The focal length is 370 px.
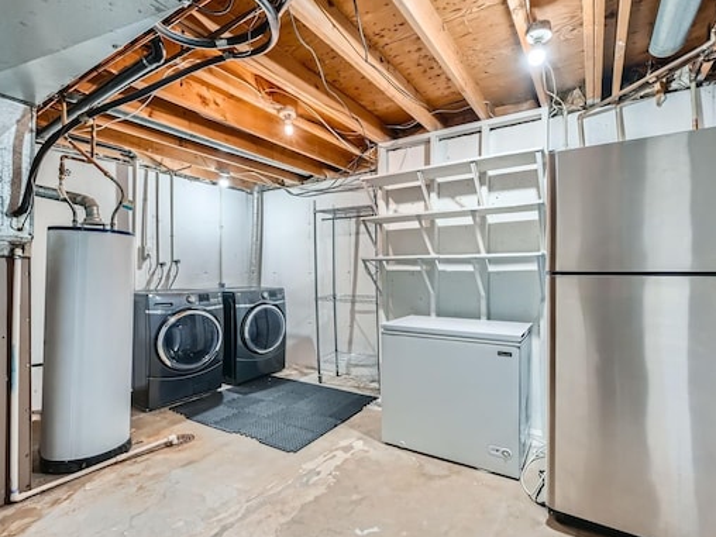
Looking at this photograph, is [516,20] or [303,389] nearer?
[516,20]

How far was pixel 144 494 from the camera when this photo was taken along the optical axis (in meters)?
1.98

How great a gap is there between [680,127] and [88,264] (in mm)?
3620

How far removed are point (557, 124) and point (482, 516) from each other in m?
2.50

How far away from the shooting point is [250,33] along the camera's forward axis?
1.51m

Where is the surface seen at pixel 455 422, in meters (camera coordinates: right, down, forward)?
(0.61, 0.95, 2.25)

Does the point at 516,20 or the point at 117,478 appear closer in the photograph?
the point at 516,20

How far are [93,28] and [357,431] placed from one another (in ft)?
8.52

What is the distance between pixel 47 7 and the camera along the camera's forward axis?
1233mm

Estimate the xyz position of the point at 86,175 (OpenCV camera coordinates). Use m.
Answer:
(-2.45, -0.84, 3.49)

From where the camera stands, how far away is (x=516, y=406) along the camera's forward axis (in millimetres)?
2089

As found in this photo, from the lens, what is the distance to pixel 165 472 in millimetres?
2188

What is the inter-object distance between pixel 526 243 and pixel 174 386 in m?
3.07

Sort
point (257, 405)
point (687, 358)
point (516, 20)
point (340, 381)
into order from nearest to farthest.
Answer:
point (687, 358), point (516, 20), point (257, 405), point (340, 381)

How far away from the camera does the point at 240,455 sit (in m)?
2.37

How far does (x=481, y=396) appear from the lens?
2.18 metres

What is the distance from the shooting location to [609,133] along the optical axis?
2.41 meters

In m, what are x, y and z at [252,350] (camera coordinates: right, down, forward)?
(-1.06, 0.84, 3.83)

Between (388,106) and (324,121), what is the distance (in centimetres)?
54

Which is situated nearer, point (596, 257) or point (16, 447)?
point (596, 257)

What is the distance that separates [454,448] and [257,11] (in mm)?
2434

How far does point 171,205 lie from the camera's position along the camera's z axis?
4164 mm

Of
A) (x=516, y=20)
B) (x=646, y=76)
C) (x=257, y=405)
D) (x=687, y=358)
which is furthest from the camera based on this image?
(x=257, y=405)
